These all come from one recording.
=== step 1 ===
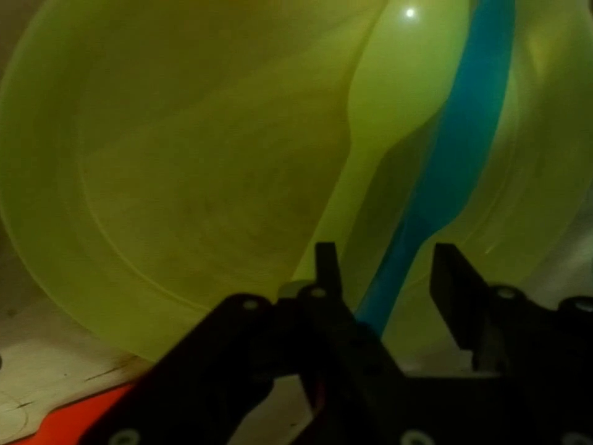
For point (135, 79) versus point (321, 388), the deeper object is point (135, 79).
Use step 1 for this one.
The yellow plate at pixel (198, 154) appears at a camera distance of 150 mm.
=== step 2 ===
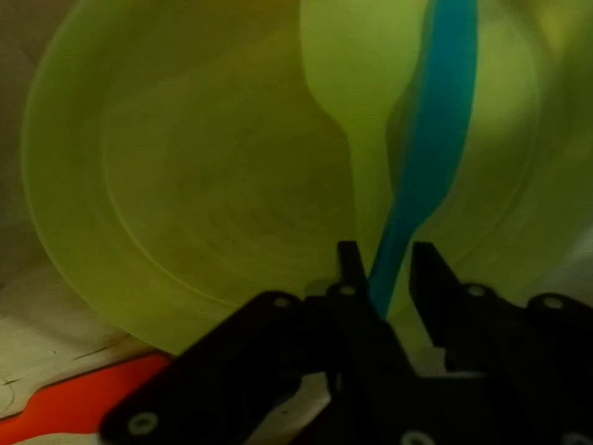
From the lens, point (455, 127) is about 143 mm away.
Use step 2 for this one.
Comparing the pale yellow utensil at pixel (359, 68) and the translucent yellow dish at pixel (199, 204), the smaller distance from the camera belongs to the pale yellow utensil.
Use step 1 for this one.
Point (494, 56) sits 130 mm from the camera.
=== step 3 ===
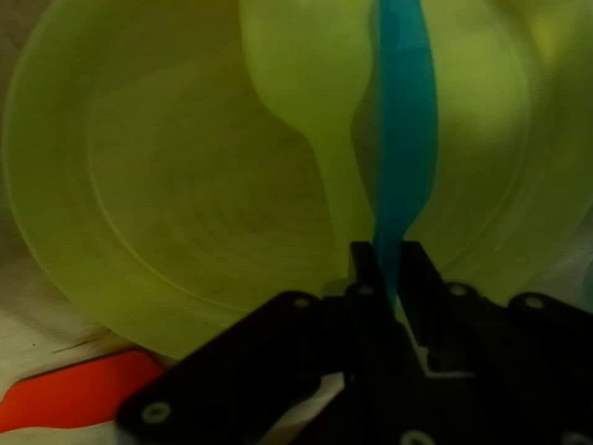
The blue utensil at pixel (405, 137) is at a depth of 145 mm.
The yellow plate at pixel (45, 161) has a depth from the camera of 141 mm.
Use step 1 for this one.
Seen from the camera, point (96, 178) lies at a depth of 150 mm.
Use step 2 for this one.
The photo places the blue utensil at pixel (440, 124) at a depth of 143 mm.
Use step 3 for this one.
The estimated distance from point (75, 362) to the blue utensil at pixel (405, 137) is 189 mm.
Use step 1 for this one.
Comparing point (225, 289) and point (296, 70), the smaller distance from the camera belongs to point (296, 70).
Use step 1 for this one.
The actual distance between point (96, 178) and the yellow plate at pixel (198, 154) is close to 34 mm.
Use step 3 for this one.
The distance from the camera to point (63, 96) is 132 mm.
